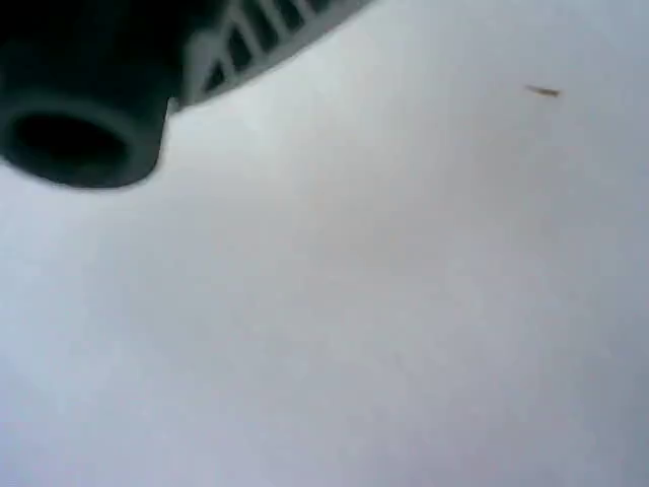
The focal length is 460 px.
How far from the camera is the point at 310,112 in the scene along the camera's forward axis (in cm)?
16.4

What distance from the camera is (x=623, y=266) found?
169 millimetres

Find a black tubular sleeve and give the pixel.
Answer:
(76, 133)

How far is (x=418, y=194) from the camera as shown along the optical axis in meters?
0.170

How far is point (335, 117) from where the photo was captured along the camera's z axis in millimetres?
164

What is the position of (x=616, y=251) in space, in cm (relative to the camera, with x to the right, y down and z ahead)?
(10.8, 0.5, 16.7)

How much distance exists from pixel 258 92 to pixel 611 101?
11.8 centimetres

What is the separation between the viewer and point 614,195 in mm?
161

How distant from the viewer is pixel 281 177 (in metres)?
0.174

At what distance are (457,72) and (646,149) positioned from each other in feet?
0.224

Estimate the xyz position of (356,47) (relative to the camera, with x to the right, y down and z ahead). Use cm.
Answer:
(1.3, -6.3, 15.5)

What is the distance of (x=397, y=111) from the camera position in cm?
16.0

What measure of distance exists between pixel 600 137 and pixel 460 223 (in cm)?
5.3

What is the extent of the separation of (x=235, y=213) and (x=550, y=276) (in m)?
0.122

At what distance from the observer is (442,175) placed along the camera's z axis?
16.6 centimetres
